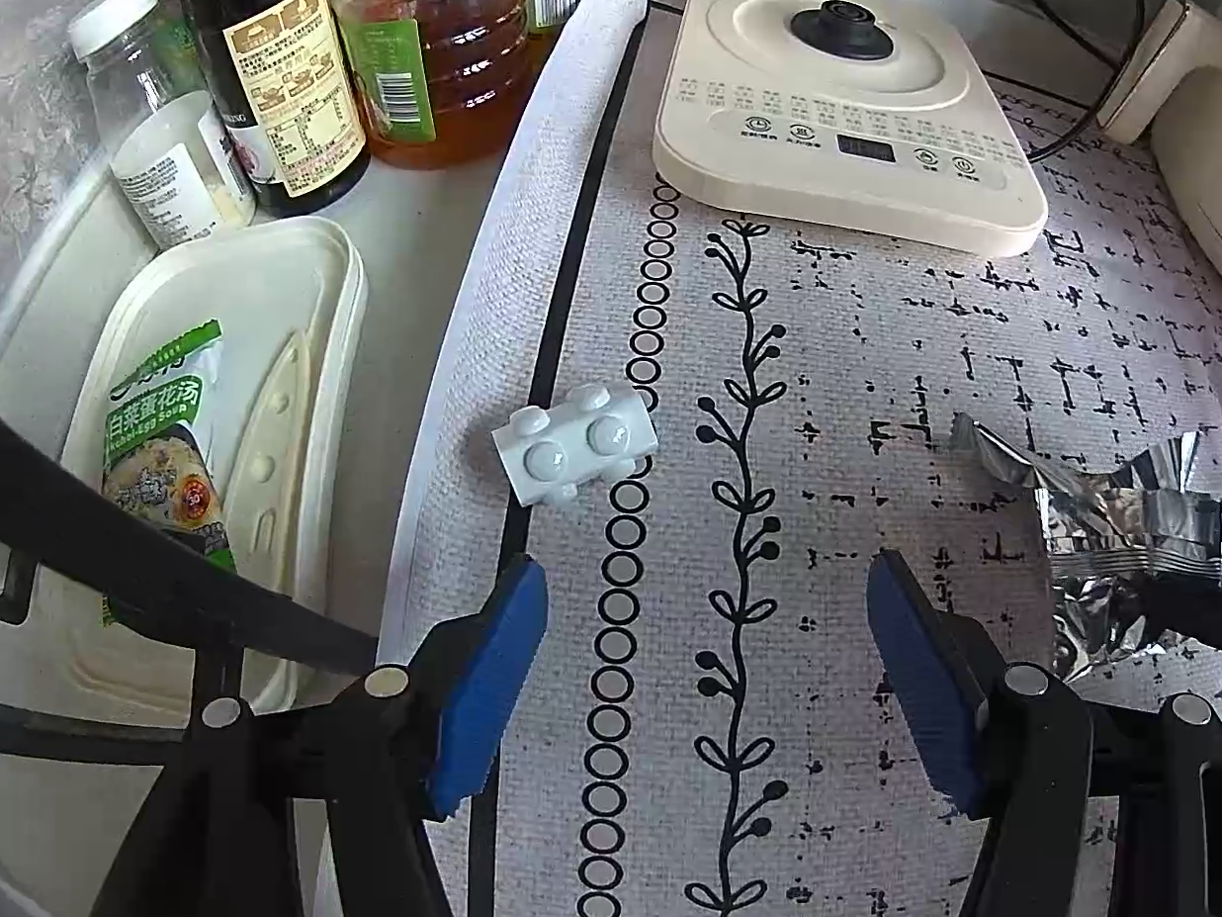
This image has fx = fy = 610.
### Hit the white lidded box at pixel 279,286 from its left side, as seen in the image: would it move toward the picture's middle?
a. no
b. yes
b. yes

### To correct an aim that landed on the small white toy brick at pixel 573,443 when the cream induction cooker was the target, which way in the image should it move, right or left?
a. right
b. left
a. right

### Moving the small white toy brick at pixel 573,443 and the cream induction cooker only sideways so that one eclipses the other as seen from the camera, which does the eclipsing, the cream induction cooker or the small white toy brick at pixel 573,443?
a. the small white toy brick
b. the cream induction cooker
a. the small white toy brick

### When painting this scene from back to front, would the small white toy brick at pixel 573,443 be painted after the cream induction cooker?
a. no
b. yes
b. yes

### In a mirrored copy of this image, which would be further right, the cream induction cooker or the small white toy brick at pixel 573,443?
a. the cream induction cooker
b. the small white toy brick
b. the small white toy brick

